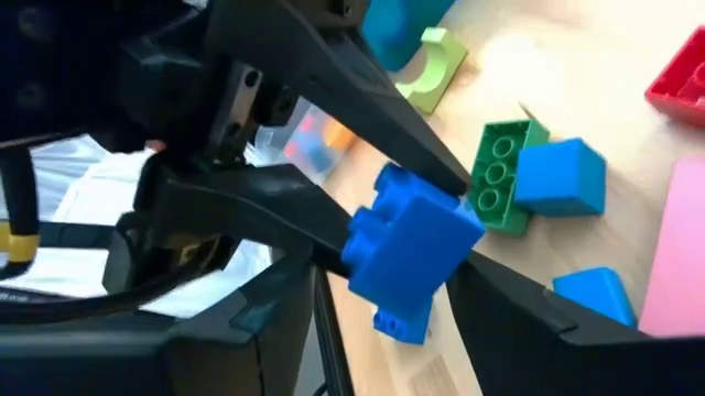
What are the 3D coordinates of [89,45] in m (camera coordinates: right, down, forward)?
(-0.074, -0.043, 0.100)

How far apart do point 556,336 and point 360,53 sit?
3.72 inches

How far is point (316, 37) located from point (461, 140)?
0.20m

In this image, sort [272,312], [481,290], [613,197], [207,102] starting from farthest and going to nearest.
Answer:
[613,197] > [207,102] > [481,290] > [272,312]

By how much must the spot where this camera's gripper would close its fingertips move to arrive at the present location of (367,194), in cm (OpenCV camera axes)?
(0.6, -2.2, 23.9)

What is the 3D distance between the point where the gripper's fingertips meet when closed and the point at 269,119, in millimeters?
78

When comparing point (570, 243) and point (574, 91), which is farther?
point (574, 91)

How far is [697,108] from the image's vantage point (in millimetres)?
137

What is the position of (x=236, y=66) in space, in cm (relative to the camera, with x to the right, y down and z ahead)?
(-3.8, -4.3, 11.8)

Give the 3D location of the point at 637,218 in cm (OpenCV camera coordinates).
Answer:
(12.9, 0.9, 15.9)

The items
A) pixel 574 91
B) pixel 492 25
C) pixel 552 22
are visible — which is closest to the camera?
pixel 574 91

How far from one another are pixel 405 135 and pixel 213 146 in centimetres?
7.5

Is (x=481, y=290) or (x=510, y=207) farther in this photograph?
(x=510, y=207)

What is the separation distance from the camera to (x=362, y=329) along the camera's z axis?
0.29 metres

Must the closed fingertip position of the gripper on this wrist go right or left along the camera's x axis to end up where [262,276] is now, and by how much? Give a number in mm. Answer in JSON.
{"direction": "left", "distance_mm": 30}

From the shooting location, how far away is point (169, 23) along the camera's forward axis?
0.11 metres

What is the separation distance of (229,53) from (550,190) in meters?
0.15

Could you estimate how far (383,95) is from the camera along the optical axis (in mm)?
100

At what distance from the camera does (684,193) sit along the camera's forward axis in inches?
5.38

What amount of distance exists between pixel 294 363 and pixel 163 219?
0.07m

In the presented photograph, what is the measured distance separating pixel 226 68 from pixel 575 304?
0.12 meters

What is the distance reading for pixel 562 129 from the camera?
0.663ft

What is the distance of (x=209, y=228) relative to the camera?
0.12m

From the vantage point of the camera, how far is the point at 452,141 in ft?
0.90

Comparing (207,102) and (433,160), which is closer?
(433,160)

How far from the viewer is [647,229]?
0.508ft

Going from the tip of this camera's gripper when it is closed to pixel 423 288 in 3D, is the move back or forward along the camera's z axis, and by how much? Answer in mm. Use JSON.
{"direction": "back", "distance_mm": 22}
